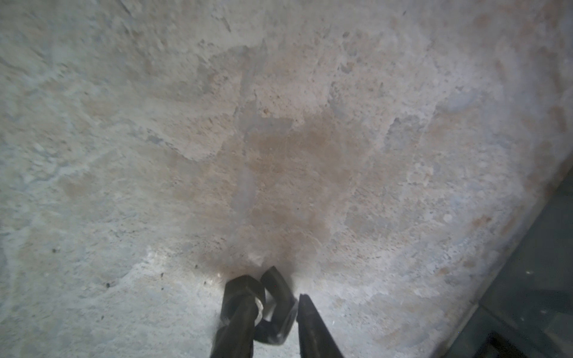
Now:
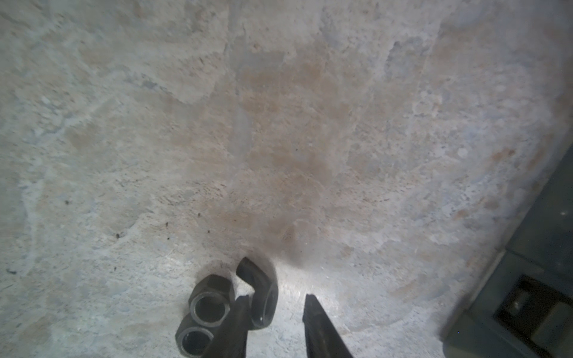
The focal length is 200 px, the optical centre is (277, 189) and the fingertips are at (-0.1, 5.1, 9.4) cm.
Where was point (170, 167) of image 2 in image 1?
[170, 220]
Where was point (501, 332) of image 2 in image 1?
out of view
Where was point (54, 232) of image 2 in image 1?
[37, 280]
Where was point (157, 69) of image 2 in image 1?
[164, 126]
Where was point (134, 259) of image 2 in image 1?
[124, 308]
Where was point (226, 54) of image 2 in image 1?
[236, 116]
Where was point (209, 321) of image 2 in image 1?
out of view
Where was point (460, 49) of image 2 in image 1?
[451, 129]
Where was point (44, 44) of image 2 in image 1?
[42, 92]
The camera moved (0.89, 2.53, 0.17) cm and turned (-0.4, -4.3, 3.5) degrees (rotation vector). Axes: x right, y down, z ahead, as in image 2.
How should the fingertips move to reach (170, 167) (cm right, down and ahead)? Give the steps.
Match in image 1: (170, 220)
Lens distortion: small
Corrected for the turn = (170, 220) rotated by (0.4, 4.3, -3.5) degrees = (191, 223)
Shift in y = 223 - 167 = 56 px
Pixels from centre = 223 - 189 = 34 px
Depth = (focal length · move down - pixels from centre · move ahead) / shift = (200 · 2.53 - 34 · 0.17) / 56 = (506 - 5.78) / 56 = 500.22 / 56 = 8.9 cm
Right of the camera = (x - centre x) · depth / focal length = (170 - 277) · 8.9 / 200 = -4.8 cm
Down from the camera = (y - centre y) · depth / focal length = (167 - 189) · 8.9 / 200 = -1.0 cm
Offset = (right, down, depth) - fingertips = (-4.8, -1.0, 8.9) - (-0.1, 5.1, 9.4) = (-4.7, -6.1, -0.5) cm
Between the fingers? no
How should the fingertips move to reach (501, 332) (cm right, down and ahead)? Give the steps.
Match in image 1: out of view, so can't triangulate
Estimated depth ≈ 10.0 cm
Right of the camera ≈ 11.3 cm
Down from the camera ≈ 6.6 cm
Offset = (right, down, depth) - fingertips = (11.3, 6.6, 10.0) - (-0.1, 5.1, 9.4) = (11.4, 1.5, 0.6) cm
Between the fingers? no
